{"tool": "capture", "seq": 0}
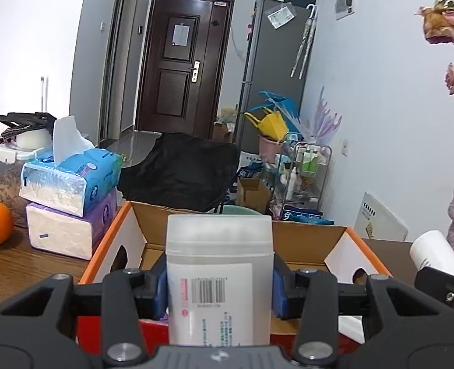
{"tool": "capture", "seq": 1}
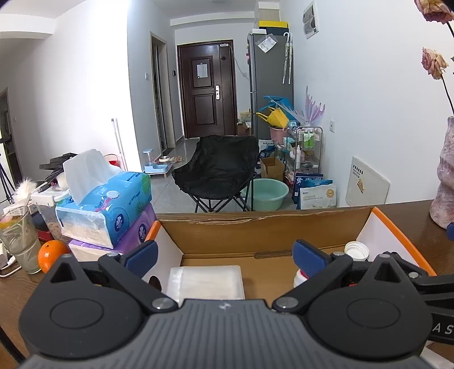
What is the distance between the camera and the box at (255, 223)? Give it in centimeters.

27.7 centimetres

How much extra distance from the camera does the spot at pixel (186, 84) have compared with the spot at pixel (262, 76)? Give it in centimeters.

157.5 centimetres

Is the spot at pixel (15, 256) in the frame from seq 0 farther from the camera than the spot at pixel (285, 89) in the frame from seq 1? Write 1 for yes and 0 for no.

0

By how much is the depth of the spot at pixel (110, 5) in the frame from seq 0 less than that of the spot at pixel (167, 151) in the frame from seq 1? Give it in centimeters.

65.7 centimetres

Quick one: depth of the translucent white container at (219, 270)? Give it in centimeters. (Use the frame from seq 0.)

11.5 centimetres

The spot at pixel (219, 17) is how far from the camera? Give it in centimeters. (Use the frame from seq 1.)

313.6 centimetres

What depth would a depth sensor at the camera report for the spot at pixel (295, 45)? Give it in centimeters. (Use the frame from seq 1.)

205.7 centimetres

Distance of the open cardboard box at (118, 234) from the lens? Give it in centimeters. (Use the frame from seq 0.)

36.0 centimetres

